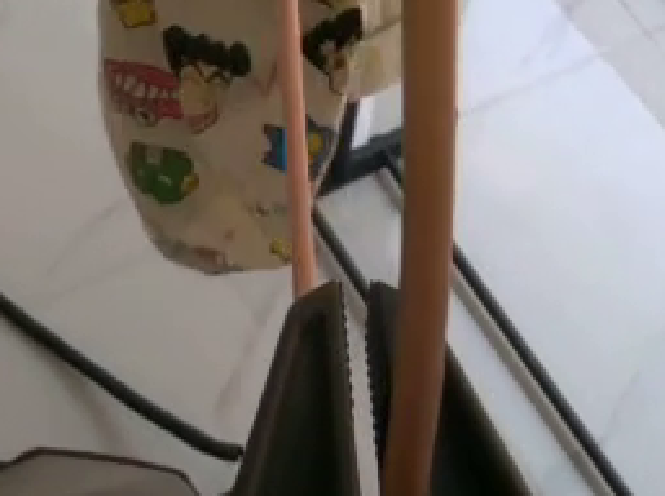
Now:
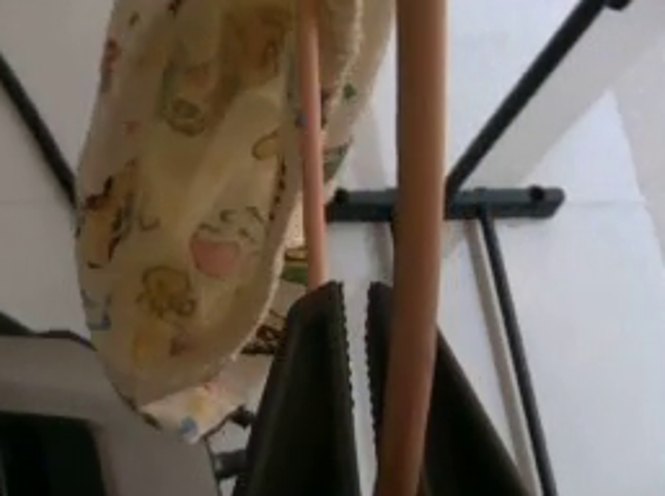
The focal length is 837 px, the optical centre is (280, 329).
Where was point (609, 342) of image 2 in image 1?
[553, 225]
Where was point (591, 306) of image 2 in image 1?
[522, 198]
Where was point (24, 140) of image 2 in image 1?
out of view
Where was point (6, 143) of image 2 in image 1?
out of view
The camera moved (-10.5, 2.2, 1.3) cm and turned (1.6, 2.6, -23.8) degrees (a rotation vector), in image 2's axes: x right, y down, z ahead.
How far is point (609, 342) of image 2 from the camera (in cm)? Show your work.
Match in image 1: (553, 225)
Lens distortion: small
Without the rotation = (553, 225) rotated by (-1.6, -2.6, 23.8) degrees = (526, 359)
Shift in x = 526 − 609 = -83 px
Pixels from centre = 526 − 280 = 246 px
Depth = (focal length × move right − pixels from centre × move ahead) ÷ shift = (837 × (-10.5) − 246 × 1.3) ÷ (-83) = (-8788.5 − 319.8) ÷ (-83) = -9108.3 ÷ (-83) = 109.7 cm
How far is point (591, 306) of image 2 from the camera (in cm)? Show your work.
Match in image 1: (522, 198)
Lens distortion: small
Without the rotation = (522, 198) rotated by (-1.6, -2.6, 23.8) degrees = (509, 322)
Shift in x = 509 − 591 = -82 px
Pixels from centre = 509 − 280 = 229 px
Depth = (focal length × move right − pixels from centre × move ahead) ÷ shift = (837 × (-10.5) − 229 × 1.3) ÷ (-82) = (-8788.5 − 297.7) ÷ (-82) = -9086.2 ÷ (-82) = 110.8 cm
